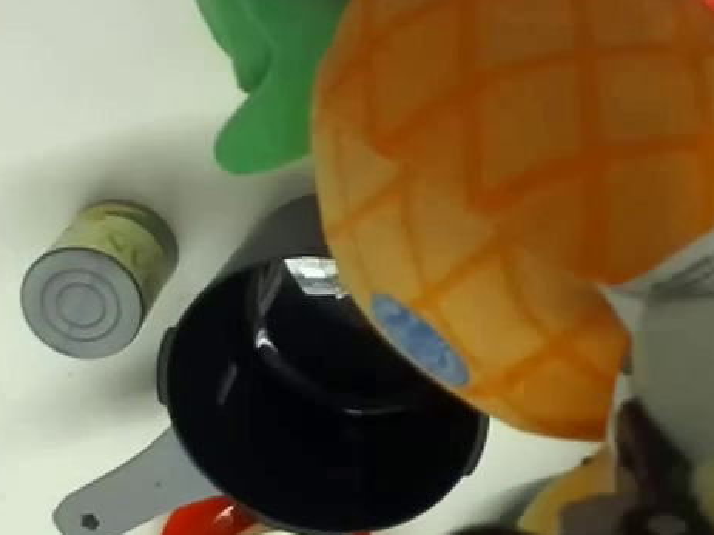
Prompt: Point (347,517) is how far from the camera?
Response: 42.3 centimetres

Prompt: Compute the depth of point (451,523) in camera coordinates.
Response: 51.2 centimetres

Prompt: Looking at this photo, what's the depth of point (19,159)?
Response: 46.7 centimetres

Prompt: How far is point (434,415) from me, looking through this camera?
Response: 44.6 centimetres

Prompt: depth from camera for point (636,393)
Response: 15.1 centimetres

